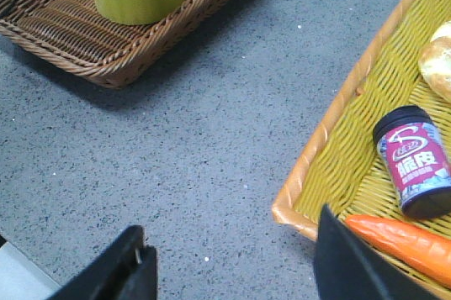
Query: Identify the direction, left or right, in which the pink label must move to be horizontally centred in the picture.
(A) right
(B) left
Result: B
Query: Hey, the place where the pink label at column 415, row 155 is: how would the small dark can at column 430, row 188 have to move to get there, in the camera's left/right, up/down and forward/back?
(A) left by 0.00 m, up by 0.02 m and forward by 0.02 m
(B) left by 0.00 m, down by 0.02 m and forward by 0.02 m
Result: A
